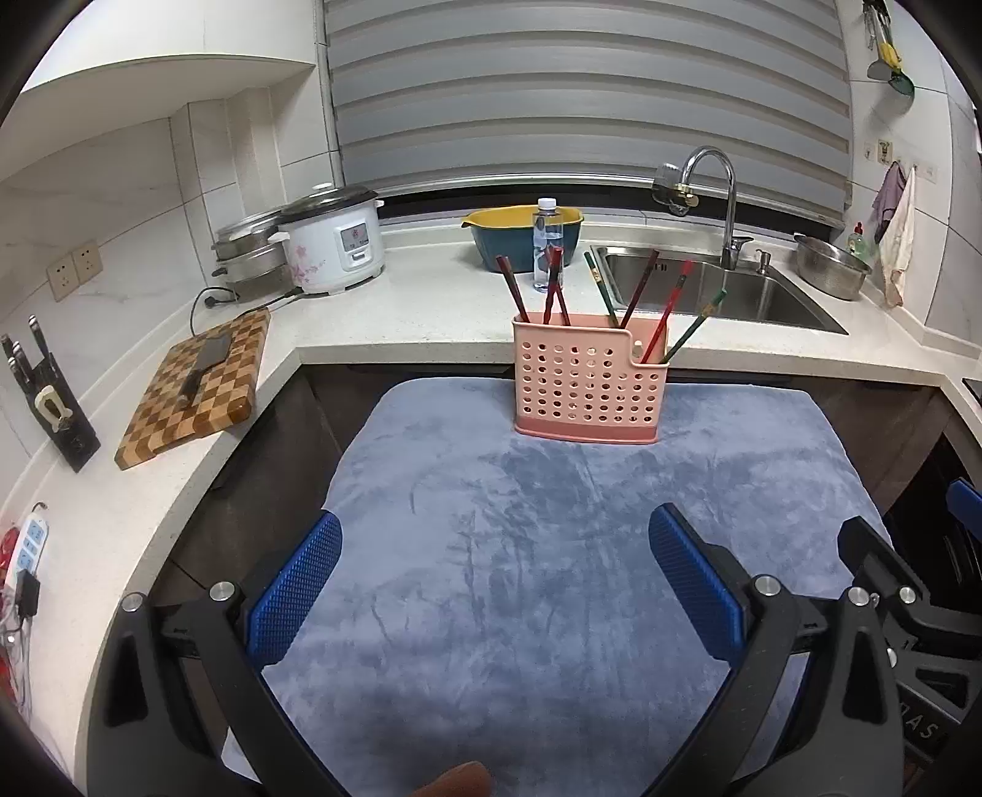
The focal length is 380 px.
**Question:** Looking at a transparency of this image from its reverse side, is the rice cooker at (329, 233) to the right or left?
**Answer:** Right

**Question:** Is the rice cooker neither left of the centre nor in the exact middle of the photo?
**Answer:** No

